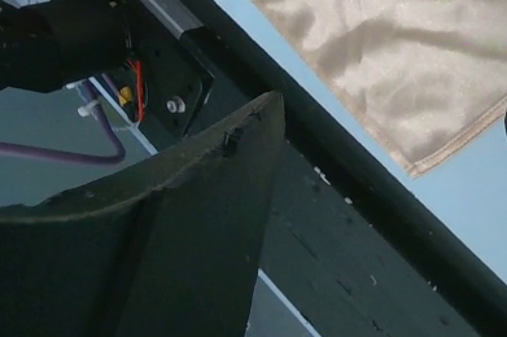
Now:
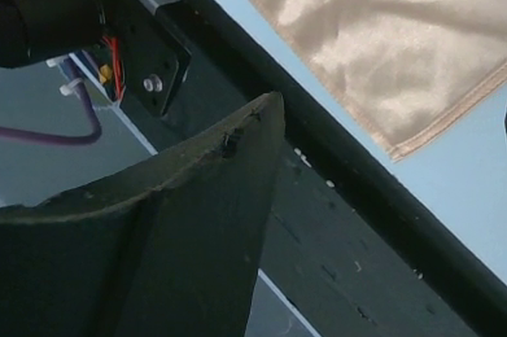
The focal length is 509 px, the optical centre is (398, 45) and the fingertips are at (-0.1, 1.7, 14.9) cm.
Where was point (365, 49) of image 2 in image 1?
[386, 74]
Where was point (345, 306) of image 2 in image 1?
[359, 320]
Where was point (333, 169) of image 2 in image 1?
[351, 186]
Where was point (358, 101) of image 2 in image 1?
[378, 122]
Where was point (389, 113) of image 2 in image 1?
[408, 133]
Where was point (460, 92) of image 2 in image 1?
[477, 113]
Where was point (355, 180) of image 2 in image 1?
[372, 197]
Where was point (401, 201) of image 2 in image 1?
[417, 217]
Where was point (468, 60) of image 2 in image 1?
[484, 84]
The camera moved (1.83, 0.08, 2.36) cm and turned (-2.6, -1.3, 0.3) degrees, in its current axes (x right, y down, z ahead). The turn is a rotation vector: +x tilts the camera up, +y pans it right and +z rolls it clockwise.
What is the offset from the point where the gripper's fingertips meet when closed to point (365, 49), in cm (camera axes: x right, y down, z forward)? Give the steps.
In image 1: (386, 74)
Lens distortion: small
Without the rotation = (386, 74) rotated by (2.6, 1.3, -0.3) degrees = (398, 51)
Parallax in x = 398 - 365 = 33 px
Pixels from centre = 398 - 398 = 0 px
Depth = (focal length · move right - pixels from centre · move ahead) / parallax = (509 · 1.83 - 0 · 2.36) / 33 = (931.47 - 0) / 33 = 931.47 / 33 = 28.2 cm
Right of the camera = (x - centre x) · depth / focal length = (365 - 398) · 28.2 / 509 = -1.8 cm
Down from the camera = (y - centre y) · depth / focal length = (49 - 45) · 28.2 / 509 = 0.2 cm
Offset = (right, down, depth) - fingertips = (-1.8, 0.2, 28.2) - (-0.1, 1.7, 14.9) = (-1.7, -1.5, 13.3) cm
Is that point where the fingertips would close? no
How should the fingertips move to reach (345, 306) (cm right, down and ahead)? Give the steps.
In image 1: (359, 320)
Lens distortion: small
Without the rotation = (359, 320) rotated by (2.6, 1.3, -0.3) degrees = (373, 291)
Parallax in x = 373 - 345 = 28 px
Pixels from centre = 373 - 398 = -25 px
Depth = (focal length · move right - pixels from centre · move ahead) / parallax = (509 · 1.83 - (-25) · 2.36) / 28 = (931.47 - (-59)) / 28 = 990.47 / 28 = 35.4 cm
Right of the camera = (x - centre x) · depth / focal length = (345 - 398) · 35.4 / 509 = -3.7 cm
Down from the camera = (y - centre y) · depth / focal length = (306 - 45) · 35.4 / 509 = 18.2 cm
Offset = (right, down, depth) - fingertips = (-3.7, 18.2, 35.4) - (-0.1, 1.7, 14.9) = (-3.6, 16.5, 20.5) cm
Is that point where the fingertips would close? no
